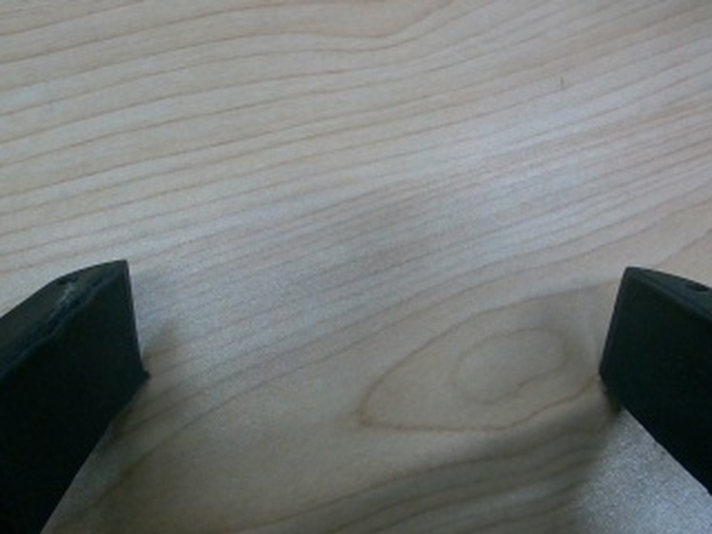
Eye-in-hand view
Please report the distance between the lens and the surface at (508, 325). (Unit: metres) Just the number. 0.103
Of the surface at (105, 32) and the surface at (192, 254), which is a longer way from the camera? surface at (105, 32)
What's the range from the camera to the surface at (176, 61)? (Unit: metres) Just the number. 0.129
